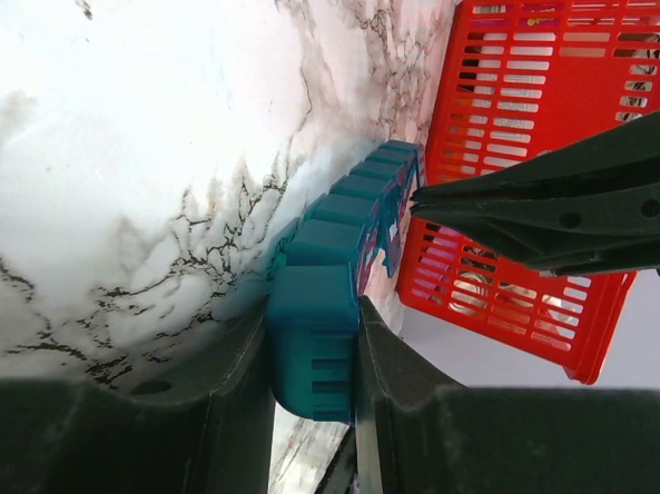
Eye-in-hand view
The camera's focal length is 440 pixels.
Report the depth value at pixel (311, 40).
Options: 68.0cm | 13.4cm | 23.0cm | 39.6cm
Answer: 13.4cm
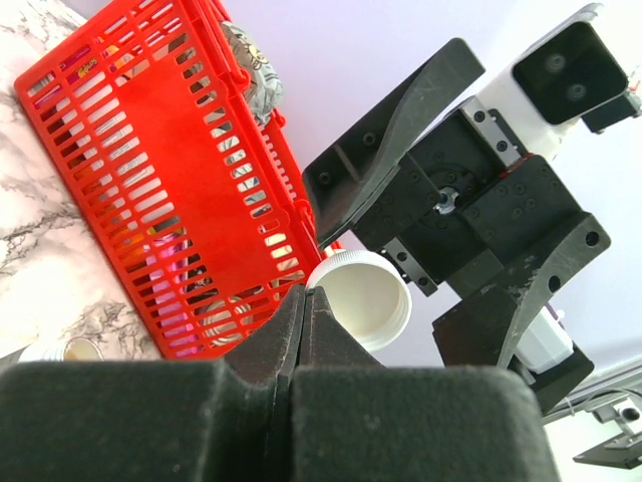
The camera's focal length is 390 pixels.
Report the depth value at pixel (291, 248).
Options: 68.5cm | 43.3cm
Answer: 43.3cm
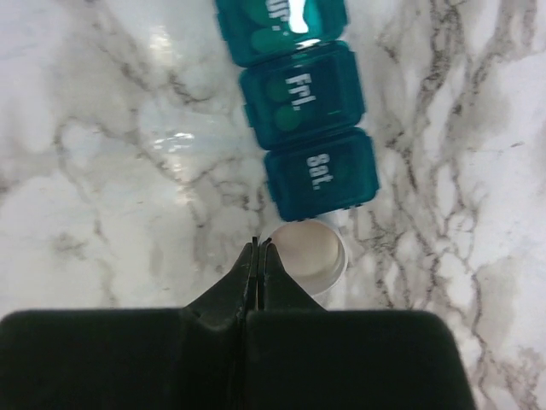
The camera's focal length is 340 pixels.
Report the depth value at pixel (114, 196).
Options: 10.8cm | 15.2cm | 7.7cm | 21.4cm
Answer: 15.2cm
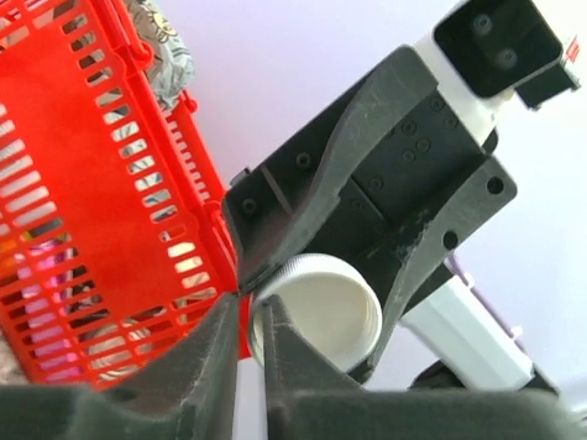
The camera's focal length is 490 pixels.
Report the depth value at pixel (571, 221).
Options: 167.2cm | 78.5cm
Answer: 78.5cm
